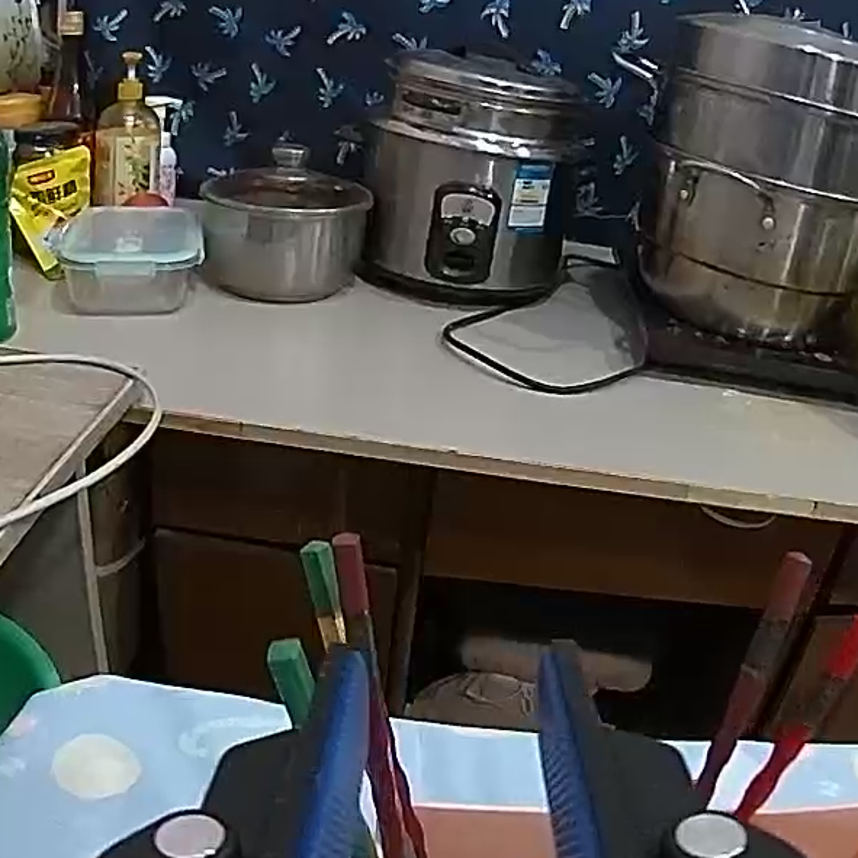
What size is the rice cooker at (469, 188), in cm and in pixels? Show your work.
Real size ≈ 26.6 cm
Edges: (457, 299), (485, 57)
Size in pixels = sqrt((485 - 457)^2 + (299 - 57)^2) = 244 px
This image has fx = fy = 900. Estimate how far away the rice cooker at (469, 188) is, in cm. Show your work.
Distance = focal length * real size / size in pixels = 900 * 26.6 / 244 = 98.1 cm
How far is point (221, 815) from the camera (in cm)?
8.7
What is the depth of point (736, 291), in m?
0.870
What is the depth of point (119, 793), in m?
0.409
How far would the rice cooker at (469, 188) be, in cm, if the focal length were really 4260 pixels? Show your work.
Distance = focal length * real size / size in pixels = 4260 * 26.6 / 244 = 464.4 cm
